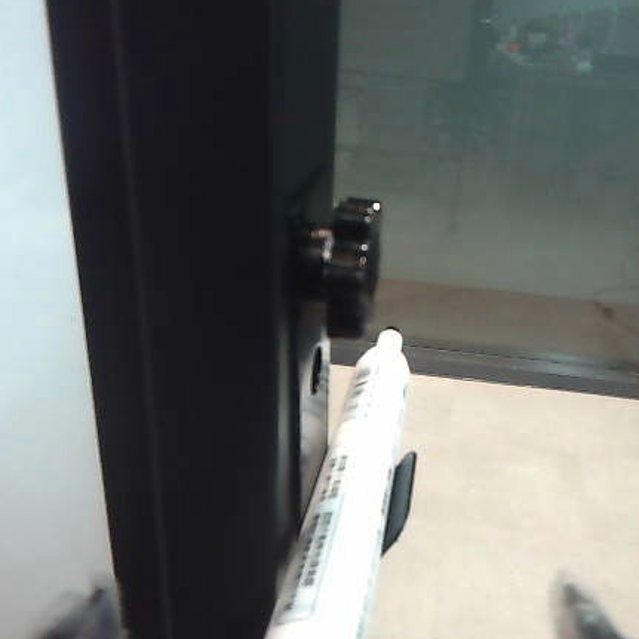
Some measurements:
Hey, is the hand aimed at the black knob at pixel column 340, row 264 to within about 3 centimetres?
No
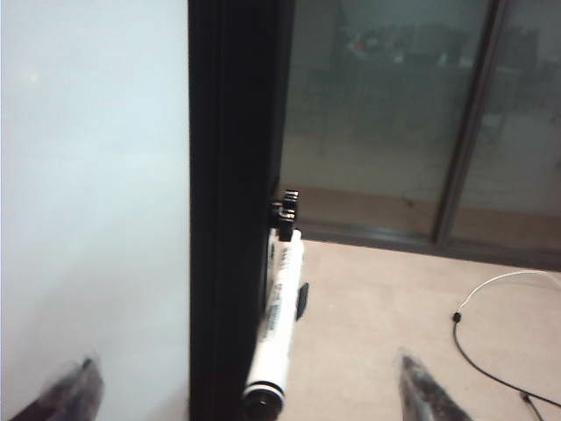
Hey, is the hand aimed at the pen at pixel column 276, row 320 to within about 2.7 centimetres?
No
